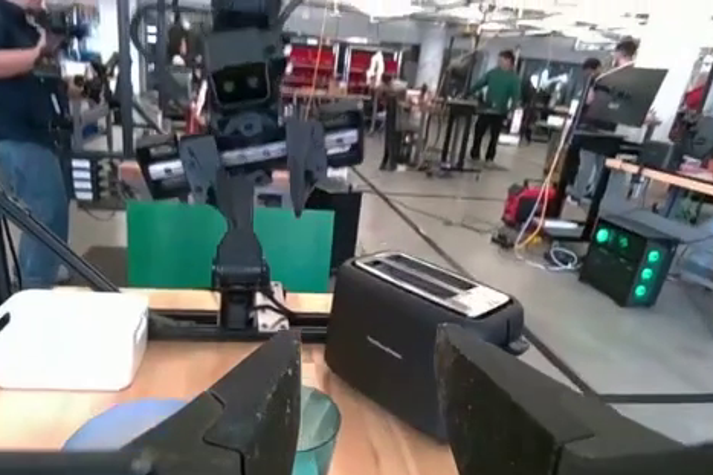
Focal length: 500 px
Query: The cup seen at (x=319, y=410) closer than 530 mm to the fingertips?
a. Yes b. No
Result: a
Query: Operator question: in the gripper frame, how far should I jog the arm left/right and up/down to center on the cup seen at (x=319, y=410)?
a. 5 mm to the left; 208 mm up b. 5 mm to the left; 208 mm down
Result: b
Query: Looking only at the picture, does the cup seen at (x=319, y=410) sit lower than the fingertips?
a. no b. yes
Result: b
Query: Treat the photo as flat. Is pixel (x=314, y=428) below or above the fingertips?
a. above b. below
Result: b
